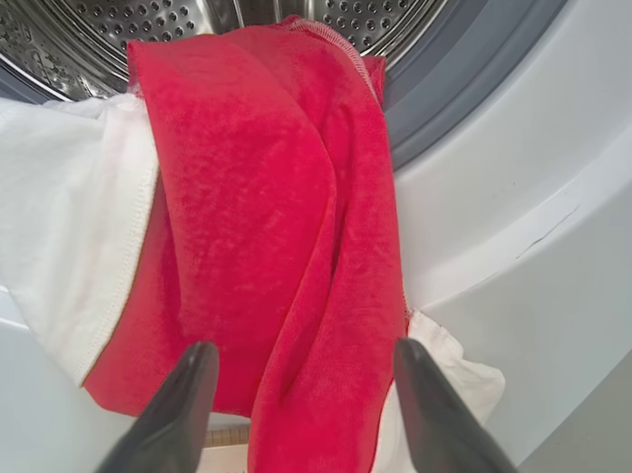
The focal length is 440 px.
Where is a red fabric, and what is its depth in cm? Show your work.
Position in the image: (269, 262)
Endpoints: (138, 270), (404, 305)
Size in the image = sqrt((404 - 138)^2 + (305 - 270)^2) = 268 px
True size: about 12.0 cm
Distance = focal length * true size / size in the image = 440 * 12.0 / 268 = 19.7 cm
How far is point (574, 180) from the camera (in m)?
0.20
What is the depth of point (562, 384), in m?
0.31
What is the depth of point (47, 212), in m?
0.18
